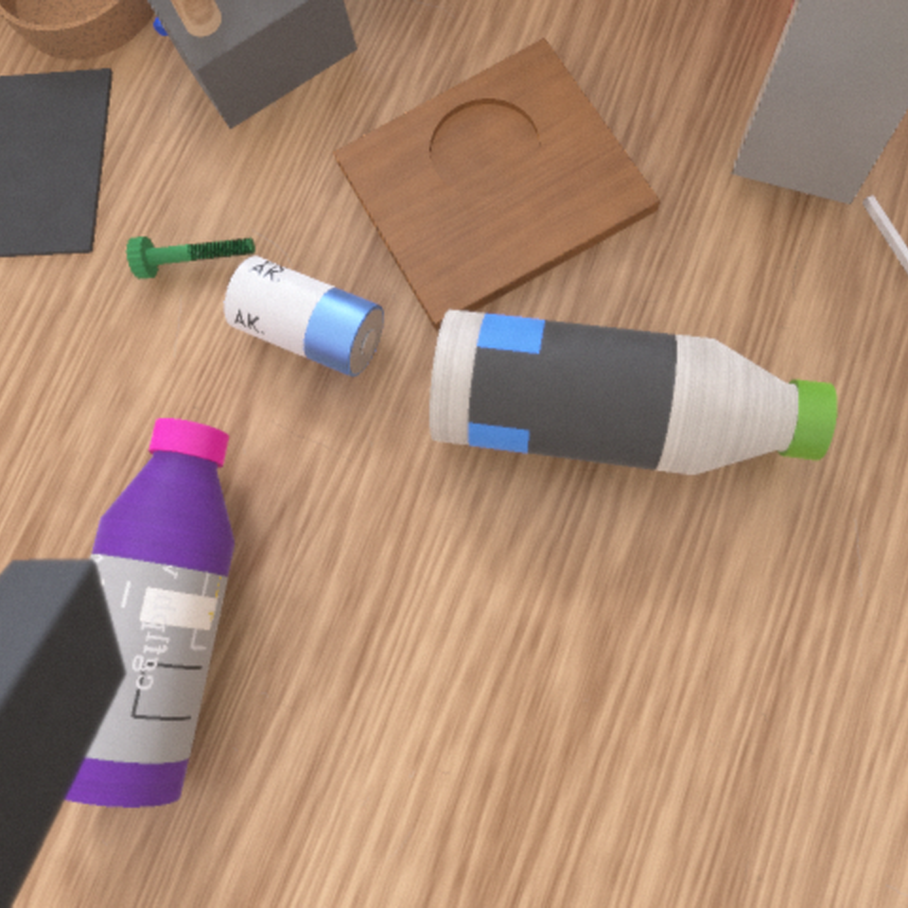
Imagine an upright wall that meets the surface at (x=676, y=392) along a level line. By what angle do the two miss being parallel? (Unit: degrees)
81
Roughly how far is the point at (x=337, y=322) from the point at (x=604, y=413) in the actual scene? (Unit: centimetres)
11.6
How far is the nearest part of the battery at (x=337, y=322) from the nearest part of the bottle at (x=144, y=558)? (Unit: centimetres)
4.6
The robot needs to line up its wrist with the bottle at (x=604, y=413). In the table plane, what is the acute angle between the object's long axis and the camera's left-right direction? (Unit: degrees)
9
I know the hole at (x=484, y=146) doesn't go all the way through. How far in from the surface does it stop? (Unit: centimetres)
0.4
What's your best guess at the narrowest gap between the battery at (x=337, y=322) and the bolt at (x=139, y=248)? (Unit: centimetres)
1.1
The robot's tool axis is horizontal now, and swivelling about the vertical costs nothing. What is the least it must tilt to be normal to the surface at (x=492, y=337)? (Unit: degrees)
69
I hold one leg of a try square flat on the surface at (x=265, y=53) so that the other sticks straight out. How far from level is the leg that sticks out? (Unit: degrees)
0
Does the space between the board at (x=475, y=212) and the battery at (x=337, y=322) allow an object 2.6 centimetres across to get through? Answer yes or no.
no
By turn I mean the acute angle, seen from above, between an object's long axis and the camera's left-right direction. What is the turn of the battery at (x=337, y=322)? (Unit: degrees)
25
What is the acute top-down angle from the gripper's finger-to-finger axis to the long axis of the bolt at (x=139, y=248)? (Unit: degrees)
3
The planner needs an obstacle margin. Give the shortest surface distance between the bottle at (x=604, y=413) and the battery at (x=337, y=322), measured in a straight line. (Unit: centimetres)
3.3
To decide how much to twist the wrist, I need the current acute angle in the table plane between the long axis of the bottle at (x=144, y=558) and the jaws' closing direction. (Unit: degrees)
80
